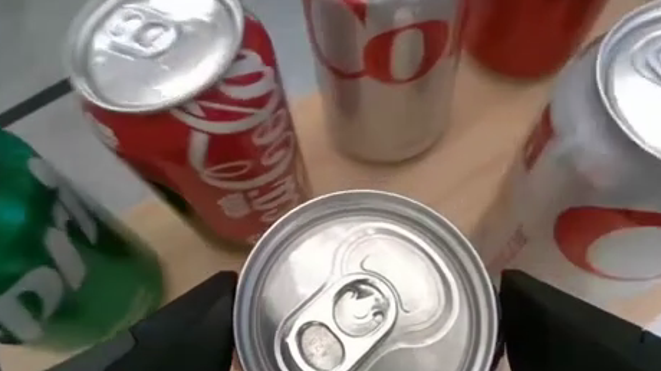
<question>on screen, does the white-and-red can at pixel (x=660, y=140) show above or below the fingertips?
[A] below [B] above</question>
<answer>[B] above</answer>
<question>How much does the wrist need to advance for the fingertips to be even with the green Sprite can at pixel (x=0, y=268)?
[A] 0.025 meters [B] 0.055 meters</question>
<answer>[A] 0.025 meters</answer>
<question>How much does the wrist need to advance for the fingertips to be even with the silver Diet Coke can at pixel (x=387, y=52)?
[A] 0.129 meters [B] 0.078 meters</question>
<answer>[B] 0.078 meters</answer>
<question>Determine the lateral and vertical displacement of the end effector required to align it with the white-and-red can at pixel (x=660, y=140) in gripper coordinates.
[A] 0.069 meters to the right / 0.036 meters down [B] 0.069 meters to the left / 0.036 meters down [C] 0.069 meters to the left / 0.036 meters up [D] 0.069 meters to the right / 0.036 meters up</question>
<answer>[D] 0.069 meters to the right / 0.036 meters up</answer>
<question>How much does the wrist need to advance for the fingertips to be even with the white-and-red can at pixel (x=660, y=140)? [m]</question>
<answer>0.006 meters.</answer>
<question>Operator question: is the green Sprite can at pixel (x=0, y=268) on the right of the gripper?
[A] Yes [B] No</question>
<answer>[B] No</answer>
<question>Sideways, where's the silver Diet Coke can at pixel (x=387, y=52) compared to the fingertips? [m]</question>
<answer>0.019 meters to the right.</answer>
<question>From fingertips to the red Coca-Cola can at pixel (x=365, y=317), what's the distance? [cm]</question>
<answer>1.7 centimeters.</answer>
